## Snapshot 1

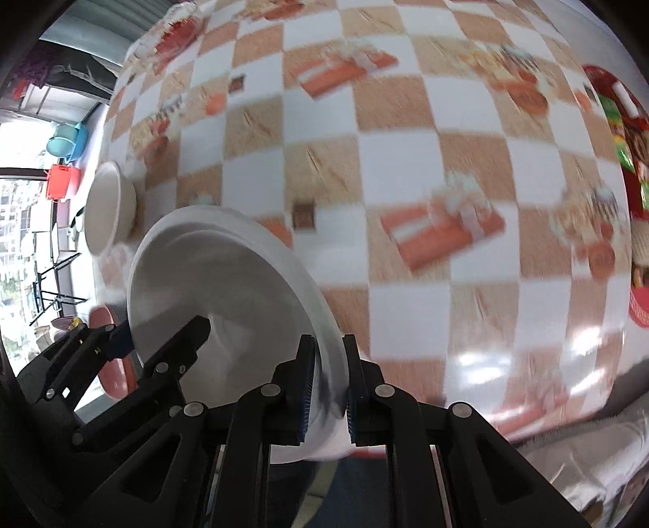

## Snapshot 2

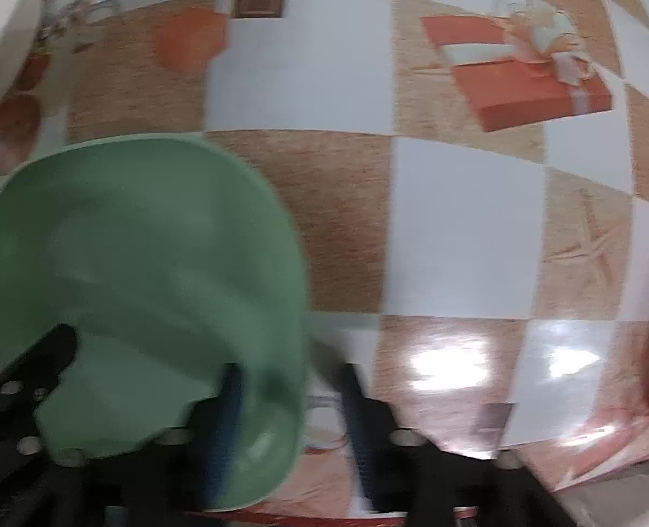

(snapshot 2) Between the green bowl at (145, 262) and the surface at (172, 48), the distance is nine centimetres.
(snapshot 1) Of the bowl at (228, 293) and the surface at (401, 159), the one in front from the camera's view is the bowl at (228, 293).
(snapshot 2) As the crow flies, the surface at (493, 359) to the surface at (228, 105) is fourteen centimetres.
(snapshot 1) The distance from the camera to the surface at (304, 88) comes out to nineteen centimetres.
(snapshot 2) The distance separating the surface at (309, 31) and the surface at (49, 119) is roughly twelve centimetres.
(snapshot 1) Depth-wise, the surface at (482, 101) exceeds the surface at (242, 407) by nine centimetres.
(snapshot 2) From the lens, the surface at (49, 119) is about eleven centimetres away.
